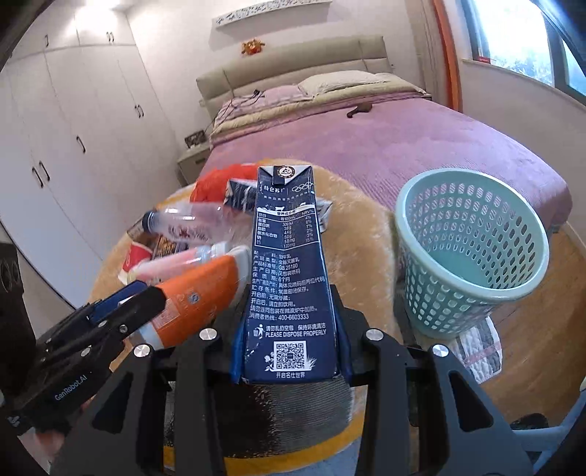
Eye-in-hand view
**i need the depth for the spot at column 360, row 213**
0.280 m

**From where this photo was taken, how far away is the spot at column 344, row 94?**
1.364 m

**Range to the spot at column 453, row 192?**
0.342 m

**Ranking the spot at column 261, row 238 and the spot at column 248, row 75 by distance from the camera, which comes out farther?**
The spot at column 248, row 75

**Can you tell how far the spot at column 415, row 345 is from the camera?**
0.366 m

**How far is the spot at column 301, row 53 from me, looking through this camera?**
1.546 m

